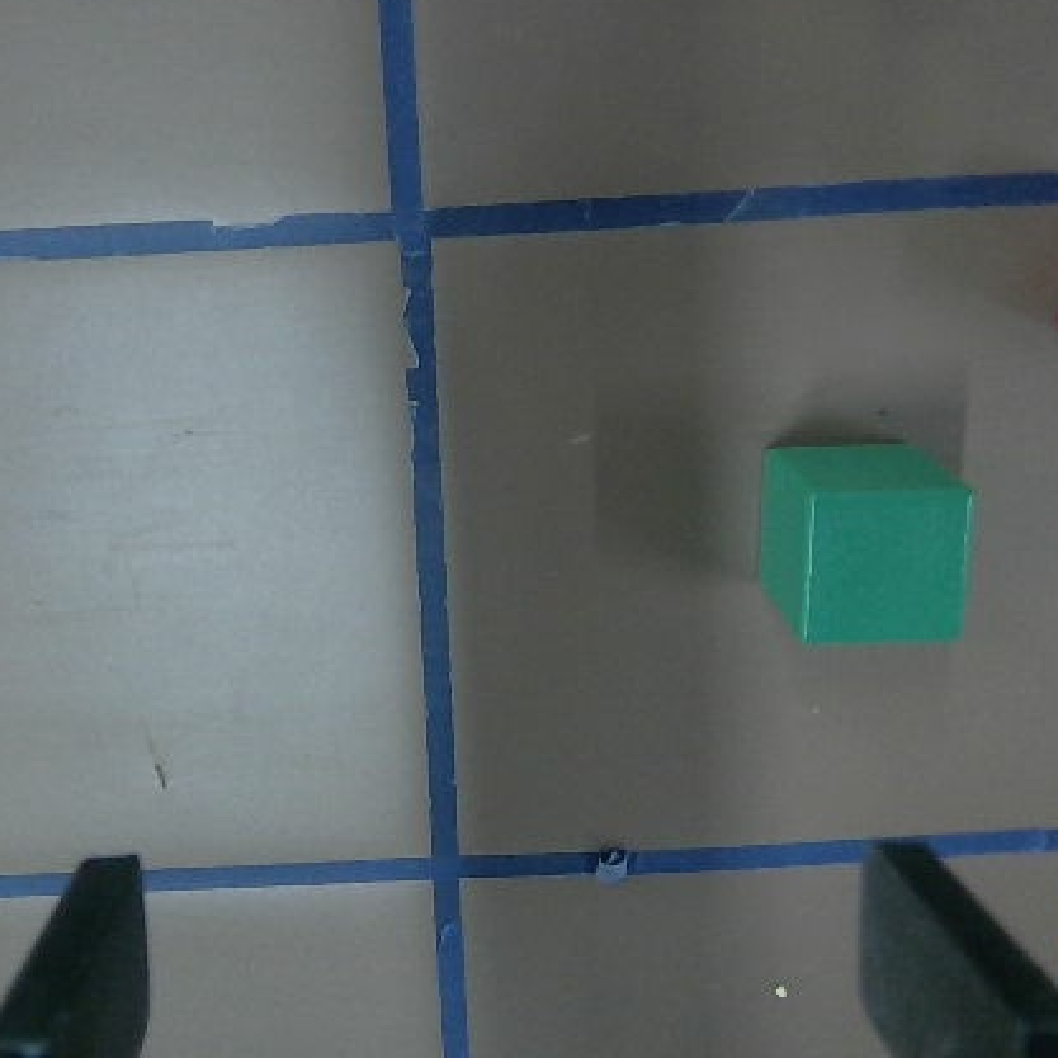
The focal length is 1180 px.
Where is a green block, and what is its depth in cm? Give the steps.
Pixel: (866, 523)
Opposite edges: (762, 542), (970, 542)
Size in the image = 970 - 762 = 208 px
Actual size ~ 6.3 cm
Distance from the camera = focal length * actual size / size in the image = 1180 * 6.3 / 208 = 35.7 cm
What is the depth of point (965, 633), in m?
0.412
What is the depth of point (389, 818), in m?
0.436
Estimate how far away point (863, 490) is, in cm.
34.8
